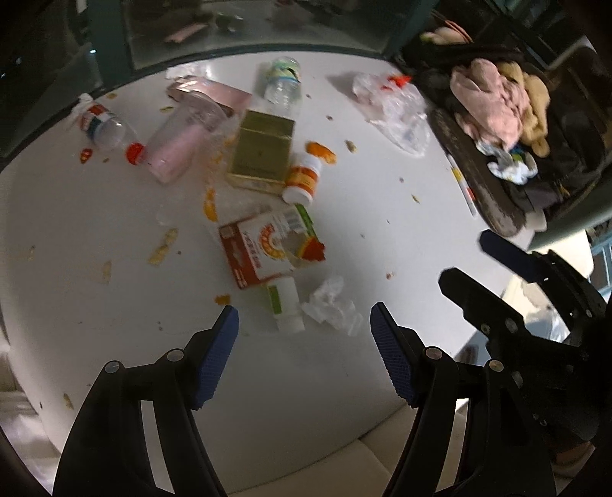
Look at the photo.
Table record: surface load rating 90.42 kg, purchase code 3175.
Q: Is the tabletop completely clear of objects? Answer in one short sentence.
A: No, there are many objects on it.
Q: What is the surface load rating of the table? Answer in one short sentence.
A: The table's surface load rating is 90.42 kg.
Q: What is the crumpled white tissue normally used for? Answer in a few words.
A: Wiping up or cleaning
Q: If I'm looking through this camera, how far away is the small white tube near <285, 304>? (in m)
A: About 0.25 metres from the camera.
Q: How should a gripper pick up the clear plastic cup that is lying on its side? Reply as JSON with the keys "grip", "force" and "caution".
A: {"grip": "close the jaws across the sides of the cup", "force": "light", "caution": "thin plastic can crush, and any liquid left inside could spill"}
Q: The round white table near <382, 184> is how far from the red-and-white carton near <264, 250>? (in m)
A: Around 0.24 metres, point to point.
